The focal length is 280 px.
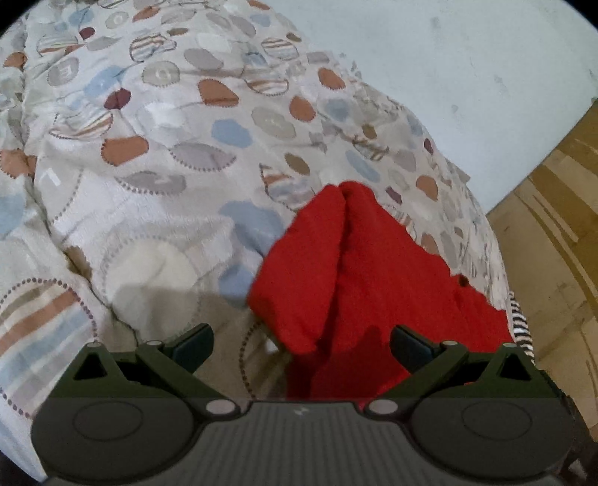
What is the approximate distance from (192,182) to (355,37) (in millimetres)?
1379

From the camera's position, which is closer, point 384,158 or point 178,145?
point 178,145

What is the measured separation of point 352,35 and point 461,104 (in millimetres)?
661

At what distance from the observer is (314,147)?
38.2 cm

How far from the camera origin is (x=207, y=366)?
15.0cm

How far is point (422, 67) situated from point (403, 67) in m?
0.102

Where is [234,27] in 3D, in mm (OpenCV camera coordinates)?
(-127, -439, 376)

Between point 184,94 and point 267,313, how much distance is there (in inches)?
11.24

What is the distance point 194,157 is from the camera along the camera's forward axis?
22.7cm

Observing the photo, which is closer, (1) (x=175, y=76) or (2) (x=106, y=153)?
(2) (x=106, y=153)

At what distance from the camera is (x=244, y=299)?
0.616ft

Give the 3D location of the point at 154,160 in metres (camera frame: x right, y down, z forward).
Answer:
(-0.125, -0.084, 0.200)

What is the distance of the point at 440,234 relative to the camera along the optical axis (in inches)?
18.16

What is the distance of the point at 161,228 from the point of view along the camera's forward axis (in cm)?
16.7

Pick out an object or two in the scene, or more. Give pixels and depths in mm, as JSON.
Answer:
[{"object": "patterned quilt", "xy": [157, 156], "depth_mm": 205}]

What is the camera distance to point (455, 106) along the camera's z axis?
1.124m

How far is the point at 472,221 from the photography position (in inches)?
24.80

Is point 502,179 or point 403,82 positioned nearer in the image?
point 403,82
